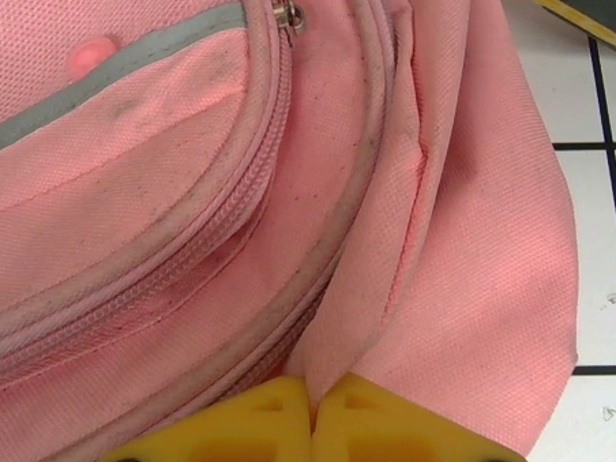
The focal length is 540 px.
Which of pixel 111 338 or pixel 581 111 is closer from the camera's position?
pixel 111 338

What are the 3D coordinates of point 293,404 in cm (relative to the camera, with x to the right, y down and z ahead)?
(-0.2, 2.5, 8.0)

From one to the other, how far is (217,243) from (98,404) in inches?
1.49

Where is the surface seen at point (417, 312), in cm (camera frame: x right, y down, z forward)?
(2.1, 1.5, 10.3)

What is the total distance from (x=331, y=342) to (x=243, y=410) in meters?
0.019

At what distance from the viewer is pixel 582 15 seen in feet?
0.610

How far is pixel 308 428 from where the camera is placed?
0.240 ft

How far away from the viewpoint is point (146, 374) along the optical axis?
105mm

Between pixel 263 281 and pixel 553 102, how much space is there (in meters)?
0.208

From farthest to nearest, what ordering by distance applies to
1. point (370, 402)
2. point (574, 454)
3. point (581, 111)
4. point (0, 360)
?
point (581, 111) → point (574, 454) → point (0, 360) → point (370, 402)

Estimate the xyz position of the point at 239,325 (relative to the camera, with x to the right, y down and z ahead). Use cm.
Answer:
(-1.3, 1.8, 10.6)

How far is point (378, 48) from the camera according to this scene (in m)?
0.111

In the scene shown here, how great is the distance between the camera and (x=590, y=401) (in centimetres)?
23.0

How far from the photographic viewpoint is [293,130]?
0.389 ft

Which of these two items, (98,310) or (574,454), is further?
(574,454)

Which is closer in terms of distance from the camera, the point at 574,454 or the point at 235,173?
the point at 235,173

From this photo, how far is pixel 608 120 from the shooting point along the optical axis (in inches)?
10.01

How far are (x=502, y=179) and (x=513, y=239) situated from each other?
0.042ft

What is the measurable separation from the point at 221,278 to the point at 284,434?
0.047 metres

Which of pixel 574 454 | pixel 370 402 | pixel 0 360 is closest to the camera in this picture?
pixel 370 402

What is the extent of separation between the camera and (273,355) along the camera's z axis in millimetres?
105

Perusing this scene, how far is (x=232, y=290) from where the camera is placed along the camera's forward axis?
111mm

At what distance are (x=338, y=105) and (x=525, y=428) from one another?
7.6 centimetres
